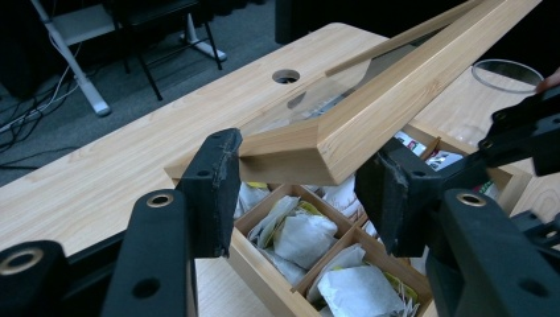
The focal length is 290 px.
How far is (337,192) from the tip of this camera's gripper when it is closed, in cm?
15.4

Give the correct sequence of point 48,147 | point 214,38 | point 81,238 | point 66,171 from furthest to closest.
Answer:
1. point 214,38
2. point 48,147
3. point 66,171
4. point 81,238

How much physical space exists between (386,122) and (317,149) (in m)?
0.029

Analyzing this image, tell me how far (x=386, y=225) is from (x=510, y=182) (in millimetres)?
226

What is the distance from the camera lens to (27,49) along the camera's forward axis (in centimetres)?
166.8

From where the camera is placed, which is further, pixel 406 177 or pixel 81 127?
pixel 81 127

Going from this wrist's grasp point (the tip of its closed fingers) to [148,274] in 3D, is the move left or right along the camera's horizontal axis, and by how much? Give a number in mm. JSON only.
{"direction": "left", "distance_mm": 34}

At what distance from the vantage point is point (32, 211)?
0.335 m

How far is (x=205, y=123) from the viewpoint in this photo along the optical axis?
17.15 inches

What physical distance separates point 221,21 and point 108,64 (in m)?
0.947

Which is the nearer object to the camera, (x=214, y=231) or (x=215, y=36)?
(x=214, y=231)

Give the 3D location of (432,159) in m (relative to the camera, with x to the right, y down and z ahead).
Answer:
(0.148, 0.000, 0.278)

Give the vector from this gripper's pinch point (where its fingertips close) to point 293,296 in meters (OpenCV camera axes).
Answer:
(-0.001, 0.090, 0.078)

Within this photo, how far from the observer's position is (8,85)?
5.350 feet

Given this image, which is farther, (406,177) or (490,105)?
(490,105)

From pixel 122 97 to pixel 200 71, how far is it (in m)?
0.488

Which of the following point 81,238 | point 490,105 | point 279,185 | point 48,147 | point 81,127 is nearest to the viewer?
point 279,185

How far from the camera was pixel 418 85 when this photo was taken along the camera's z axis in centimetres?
10.1

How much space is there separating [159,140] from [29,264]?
1.257ft

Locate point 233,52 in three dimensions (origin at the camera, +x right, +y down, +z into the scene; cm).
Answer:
(-33.1, -75.0, 201.3)

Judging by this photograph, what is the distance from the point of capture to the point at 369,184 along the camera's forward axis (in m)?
0.101

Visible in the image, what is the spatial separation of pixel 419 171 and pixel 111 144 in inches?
17.15

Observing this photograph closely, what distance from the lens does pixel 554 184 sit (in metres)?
0.332

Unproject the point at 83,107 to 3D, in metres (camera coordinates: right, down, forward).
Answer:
(-1.127, -0.294, 1.633)

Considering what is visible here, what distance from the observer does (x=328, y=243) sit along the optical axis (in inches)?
9.13

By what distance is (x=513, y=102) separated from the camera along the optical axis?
1.041 ft

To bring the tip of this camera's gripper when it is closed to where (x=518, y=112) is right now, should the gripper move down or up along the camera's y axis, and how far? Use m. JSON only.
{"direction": "up", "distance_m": 0.030}
